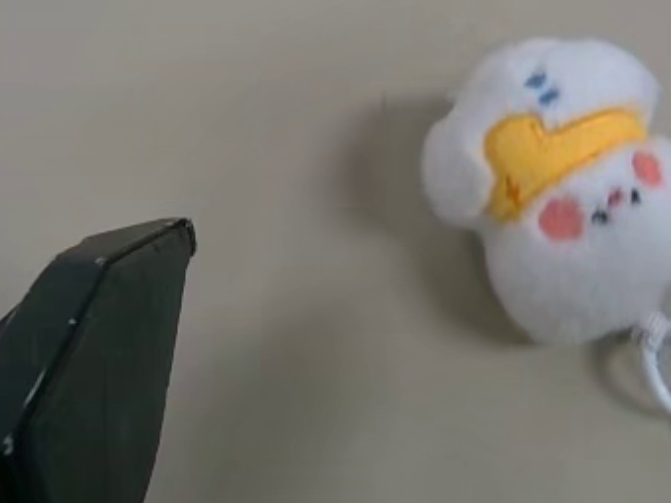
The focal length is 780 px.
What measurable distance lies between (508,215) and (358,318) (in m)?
0.04

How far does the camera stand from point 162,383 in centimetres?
9.3

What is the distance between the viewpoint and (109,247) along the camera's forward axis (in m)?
0.09

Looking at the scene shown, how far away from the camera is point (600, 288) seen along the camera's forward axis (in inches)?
6.26

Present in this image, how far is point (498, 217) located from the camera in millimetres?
164

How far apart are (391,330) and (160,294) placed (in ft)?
0.30

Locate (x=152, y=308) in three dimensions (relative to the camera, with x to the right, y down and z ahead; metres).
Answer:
(-0.020, 0.006, 0.090)

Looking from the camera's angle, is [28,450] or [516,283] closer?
[28,450]

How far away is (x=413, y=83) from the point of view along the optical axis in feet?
0.68

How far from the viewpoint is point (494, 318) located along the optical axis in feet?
0.59

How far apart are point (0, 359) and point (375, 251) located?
0.409 feet

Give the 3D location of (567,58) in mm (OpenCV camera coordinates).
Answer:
(51, -43, 166)

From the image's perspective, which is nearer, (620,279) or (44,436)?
(44,436)

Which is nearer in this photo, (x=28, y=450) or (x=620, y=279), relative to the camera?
(x=28, y=450)

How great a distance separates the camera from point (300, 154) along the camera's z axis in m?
0.20

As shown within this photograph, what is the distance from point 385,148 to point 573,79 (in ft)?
0.18

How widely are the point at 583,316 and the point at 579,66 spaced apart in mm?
54

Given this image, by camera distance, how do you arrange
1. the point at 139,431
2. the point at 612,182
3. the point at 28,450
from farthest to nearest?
1. the point at 612,182
2. the point at 139,431
3. the point at 28,450

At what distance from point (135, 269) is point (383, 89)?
0.445 ft

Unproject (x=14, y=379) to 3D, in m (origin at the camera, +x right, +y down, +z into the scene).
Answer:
(-0.026, 0.010, 0.066)

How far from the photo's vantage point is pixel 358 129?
7.93 inches

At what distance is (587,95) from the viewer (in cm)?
16.0

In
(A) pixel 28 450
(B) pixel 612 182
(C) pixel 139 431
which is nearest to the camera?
(A) pixel 28 450
